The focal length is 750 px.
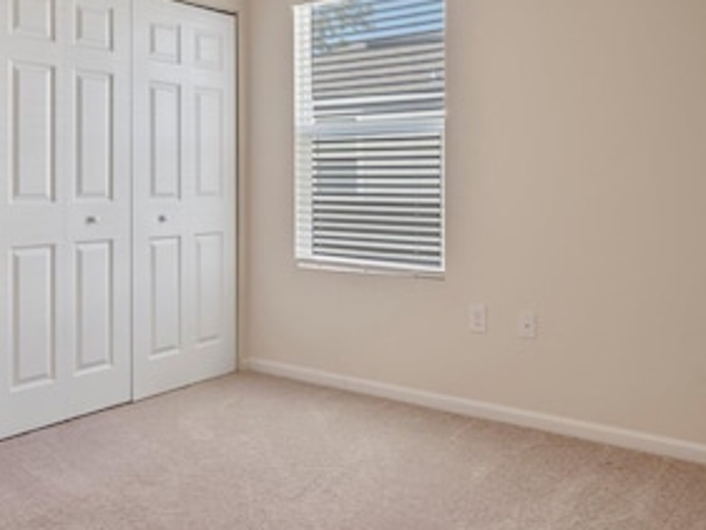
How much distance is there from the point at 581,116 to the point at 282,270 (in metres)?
1.83

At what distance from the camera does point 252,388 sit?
4105 mm

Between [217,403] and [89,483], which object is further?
[217,403]

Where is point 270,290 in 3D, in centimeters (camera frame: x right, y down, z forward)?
(-49, 13, 436)

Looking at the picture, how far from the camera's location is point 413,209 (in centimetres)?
382

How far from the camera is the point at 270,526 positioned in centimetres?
249

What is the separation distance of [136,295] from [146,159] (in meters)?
0.70

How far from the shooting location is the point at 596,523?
8.54ft

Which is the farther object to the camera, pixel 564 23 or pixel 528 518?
pixel 564 23

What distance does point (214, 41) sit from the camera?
13.5 ft

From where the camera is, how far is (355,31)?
3.93 meters

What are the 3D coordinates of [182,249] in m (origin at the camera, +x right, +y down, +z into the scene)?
(-0.93, -0.09, 4.01)

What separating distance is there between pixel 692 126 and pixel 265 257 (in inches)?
90.9

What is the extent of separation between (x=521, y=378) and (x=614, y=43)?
152 centimetres

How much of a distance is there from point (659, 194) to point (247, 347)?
241 cm

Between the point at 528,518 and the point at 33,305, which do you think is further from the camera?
the point at 33,305

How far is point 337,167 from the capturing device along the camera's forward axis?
13.4 ft

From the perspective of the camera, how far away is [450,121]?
12.0ft

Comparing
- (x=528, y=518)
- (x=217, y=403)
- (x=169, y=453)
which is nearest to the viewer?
(x=528, y=518)

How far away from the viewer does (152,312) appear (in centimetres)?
387

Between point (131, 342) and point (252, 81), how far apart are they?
65.2 inches

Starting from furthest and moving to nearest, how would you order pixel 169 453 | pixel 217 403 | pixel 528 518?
pixel 217 403 → pixel 169 453 → pixel 528 518

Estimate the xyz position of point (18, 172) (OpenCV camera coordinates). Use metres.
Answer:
(-1.47, -0.41, 3.16)
